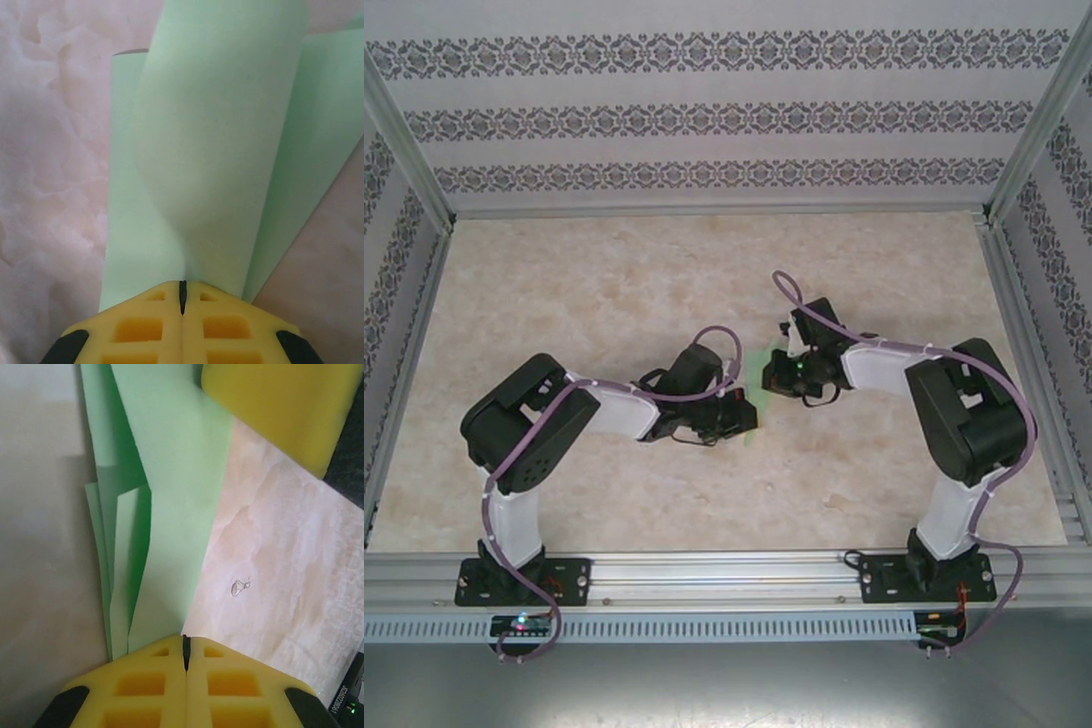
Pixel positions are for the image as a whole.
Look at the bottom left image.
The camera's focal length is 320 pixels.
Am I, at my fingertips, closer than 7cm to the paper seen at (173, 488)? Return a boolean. true
